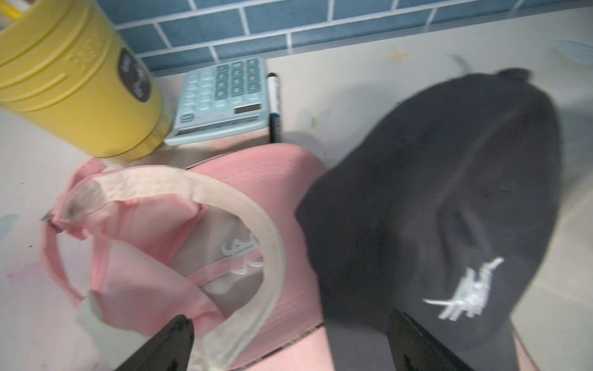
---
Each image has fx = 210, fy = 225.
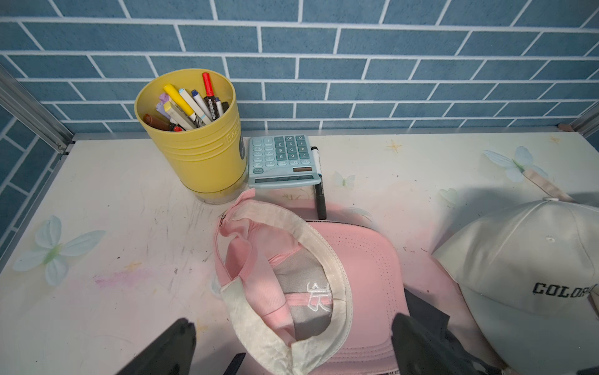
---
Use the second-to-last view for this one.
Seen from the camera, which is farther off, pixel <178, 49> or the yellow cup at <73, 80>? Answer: Out of pixel <178, 49> and the yellow cup at <73, 80>, the one further from the camera is pixel <178, 49>.
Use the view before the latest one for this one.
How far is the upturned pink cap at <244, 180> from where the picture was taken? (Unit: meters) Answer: The upturned pink cap at <244, 180> lies at roughly 0.22 metres from the camera.
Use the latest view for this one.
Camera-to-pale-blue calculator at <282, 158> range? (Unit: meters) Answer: The z-distance from the camera to the pale-blue calculator at <282, 158> is 0.38 metres.
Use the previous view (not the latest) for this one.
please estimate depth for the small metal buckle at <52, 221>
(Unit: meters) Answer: From where the picture was taken, the small metal buckle at <52, 221> is about 0.17 metres away.
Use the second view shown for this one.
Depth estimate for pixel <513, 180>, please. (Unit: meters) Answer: Pixel <513, 180> is at a depth of 0.42 metres.
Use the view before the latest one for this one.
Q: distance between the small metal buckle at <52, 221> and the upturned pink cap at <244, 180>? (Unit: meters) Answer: The real-world distance between the small metal buckle at <52, 221> and the upturned pink cap at <244, 180> is approximately 0.16 metres.
